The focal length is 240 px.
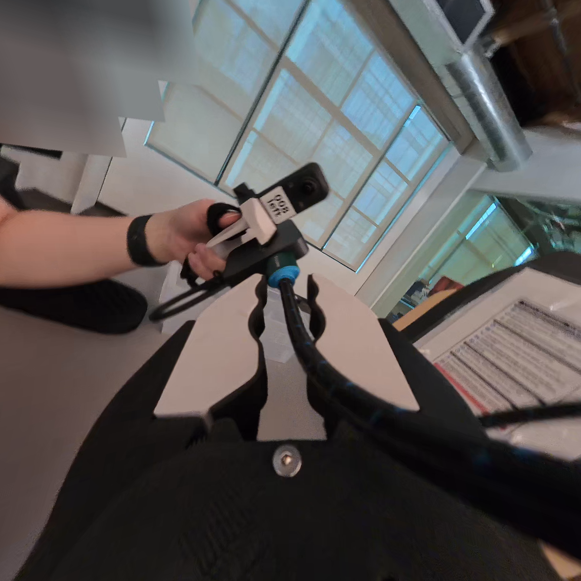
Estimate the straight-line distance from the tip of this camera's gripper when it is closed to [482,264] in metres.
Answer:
5.479

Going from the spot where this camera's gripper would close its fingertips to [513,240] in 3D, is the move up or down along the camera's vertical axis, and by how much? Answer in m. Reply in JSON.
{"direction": "up", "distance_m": 0.874}

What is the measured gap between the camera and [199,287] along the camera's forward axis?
24.6 cm

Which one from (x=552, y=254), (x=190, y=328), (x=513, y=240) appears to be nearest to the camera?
(x=190, y=328)

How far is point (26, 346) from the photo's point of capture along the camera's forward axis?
0.286 metres

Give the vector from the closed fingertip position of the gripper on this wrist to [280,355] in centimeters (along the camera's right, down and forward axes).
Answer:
(-2.2, 14.8, 38.5)

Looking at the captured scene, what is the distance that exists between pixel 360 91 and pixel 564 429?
332.9 cm

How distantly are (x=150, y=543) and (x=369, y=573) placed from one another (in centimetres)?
3.5

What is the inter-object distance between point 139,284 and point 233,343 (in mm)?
506

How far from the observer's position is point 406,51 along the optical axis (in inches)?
97.73

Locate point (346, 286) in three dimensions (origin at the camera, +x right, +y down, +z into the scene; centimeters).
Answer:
(84.8, -5.7, 370.4)

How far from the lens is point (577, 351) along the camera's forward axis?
0.310 metres

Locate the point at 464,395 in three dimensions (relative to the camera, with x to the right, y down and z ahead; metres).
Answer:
(0.252, 0.152, 0.353)

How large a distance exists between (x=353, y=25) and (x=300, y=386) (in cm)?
336.9

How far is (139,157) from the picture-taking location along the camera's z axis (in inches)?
91.38

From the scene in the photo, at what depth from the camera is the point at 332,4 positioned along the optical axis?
224.5cm

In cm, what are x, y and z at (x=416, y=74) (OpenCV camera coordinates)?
(134.9, -232.0, 261.6)

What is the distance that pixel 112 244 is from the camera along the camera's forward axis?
306mm

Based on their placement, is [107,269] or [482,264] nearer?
[107,269]

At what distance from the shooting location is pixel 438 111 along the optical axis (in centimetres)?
287.1

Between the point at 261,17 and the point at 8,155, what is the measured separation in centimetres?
236.2

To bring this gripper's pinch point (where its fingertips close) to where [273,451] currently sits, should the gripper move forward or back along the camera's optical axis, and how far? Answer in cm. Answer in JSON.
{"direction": "back", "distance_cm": 9.3}

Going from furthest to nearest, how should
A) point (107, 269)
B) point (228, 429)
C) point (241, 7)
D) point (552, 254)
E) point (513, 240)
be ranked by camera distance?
point (513, 240) > point (241, 7) > point (552, 254) > point (107, 269) > point (228, 429)

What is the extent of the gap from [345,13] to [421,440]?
3498 mm

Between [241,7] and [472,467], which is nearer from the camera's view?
[472,467]

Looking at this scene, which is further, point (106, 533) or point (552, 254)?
point (552, 254)

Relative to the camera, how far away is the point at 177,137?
238.0cm
